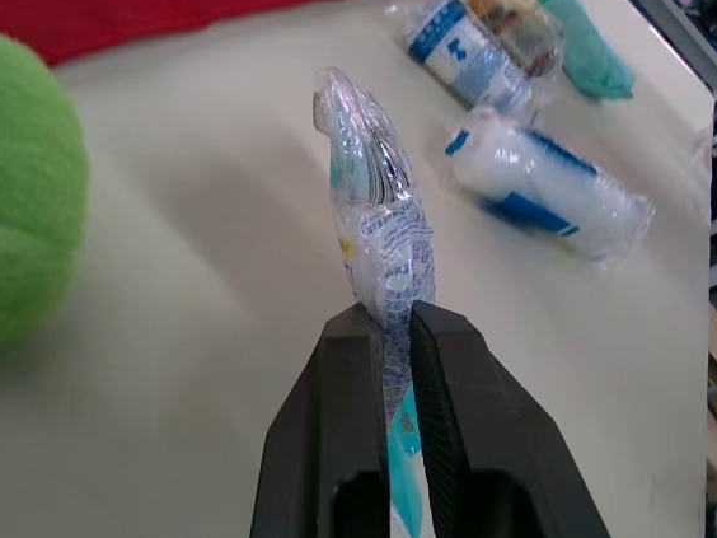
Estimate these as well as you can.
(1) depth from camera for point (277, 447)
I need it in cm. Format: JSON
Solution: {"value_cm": 6.5}
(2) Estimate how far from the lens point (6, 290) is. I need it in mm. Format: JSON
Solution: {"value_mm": 83}
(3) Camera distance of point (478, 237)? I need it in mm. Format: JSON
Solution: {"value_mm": 212}
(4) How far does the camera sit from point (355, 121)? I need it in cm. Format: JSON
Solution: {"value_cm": 10.4}
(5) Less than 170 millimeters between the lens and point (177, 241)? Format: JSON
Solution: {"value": true}
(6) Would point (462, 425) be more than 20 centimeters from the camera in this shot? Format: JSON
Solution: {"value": false}
